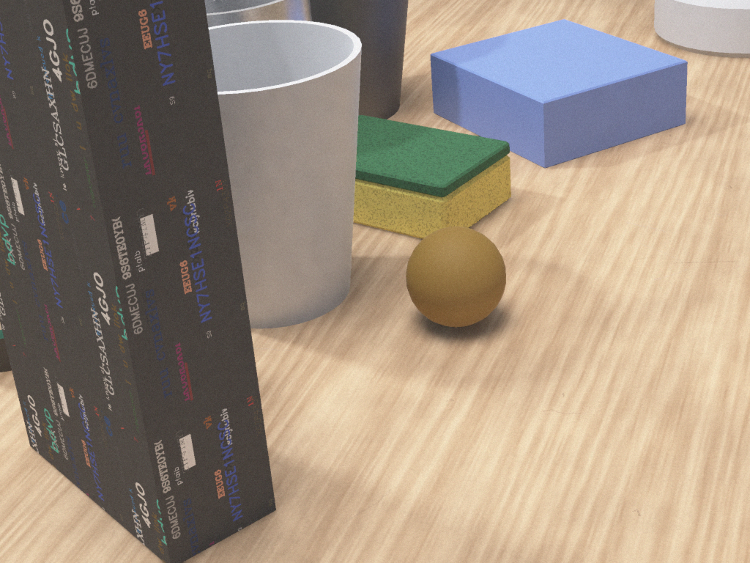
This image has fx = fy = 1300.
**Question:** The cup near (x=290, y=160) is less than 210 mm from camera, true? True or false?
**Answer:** false

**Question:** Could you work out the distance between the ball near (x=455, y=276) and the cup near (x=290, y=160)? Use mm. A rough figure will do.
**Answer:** 77 mm

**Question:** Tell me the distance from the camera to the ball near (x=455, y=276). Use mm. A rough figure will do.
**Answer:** 498 mm

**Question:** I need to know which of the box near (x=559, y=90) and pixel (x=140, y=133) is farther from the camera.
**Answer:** the box near (x=559, y=90)

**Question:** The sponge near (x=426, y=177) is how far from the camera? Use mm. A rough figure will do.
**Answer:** 584 mm

